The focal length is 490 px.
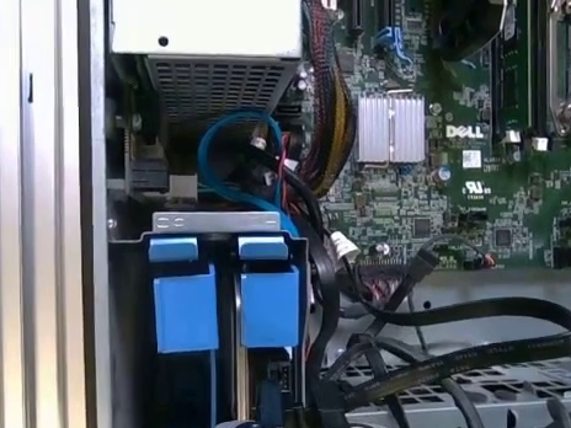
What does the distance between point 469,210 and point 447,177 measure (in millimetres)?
28

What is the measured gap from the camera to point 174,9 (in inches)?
6.25

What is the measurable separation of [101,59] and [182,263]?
7.0 cm

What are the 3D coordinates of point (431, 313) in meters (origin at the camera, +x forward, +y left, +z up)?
(0.328, -0.097, -0.067)

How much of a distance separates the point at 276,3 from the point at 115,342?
125mm

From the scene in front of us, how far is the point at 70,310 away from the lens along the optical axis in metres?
0.30

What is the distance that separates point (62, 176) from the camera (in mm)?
305

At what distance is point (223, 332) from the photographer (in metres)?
0.17

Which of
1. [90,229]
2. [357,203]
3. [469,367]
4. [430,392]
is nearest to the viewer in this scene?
[90,229]

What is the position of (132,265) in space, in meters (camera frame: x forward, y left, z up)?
(0.168, 0.054, -0.018)

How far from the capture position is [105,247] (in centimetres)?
14.9

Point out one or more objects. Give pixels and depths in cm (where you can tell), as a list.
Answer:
- black wire [453,356]
- disk [268,306]: 16.8 cm

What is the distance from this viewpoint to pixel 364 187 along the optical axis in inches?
12.54

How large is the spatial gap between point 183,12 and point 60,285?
0.692 feet

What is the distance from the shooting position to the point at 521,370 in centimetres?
30.5

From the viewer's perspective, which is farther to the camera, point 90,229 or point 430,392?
point 430,392

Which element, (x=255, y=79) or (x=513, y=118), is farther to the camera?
(x=513, y=118)

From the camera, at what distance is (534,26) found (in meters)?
0.34
